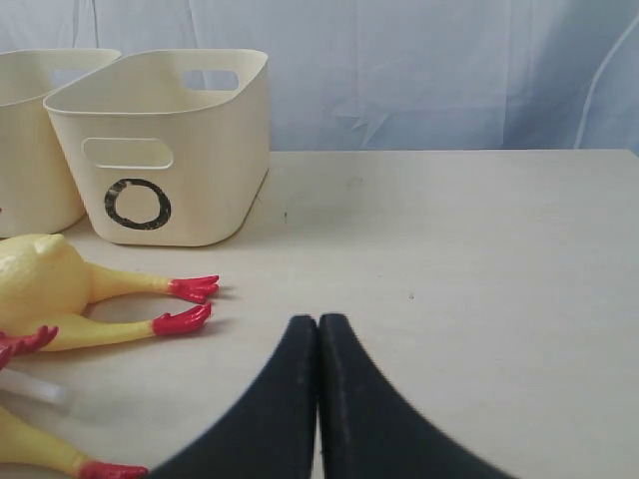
1. how much to nudge the hand left or right for the chicken seen at (50, 284)
Tell me briefly.
Close to 19.3 cm to the left.
2. Along the gripper's axis, how far is the chicken seen at (50, 284) ahead of the jaws? Tell me briefly.
It's 22.5 cm.
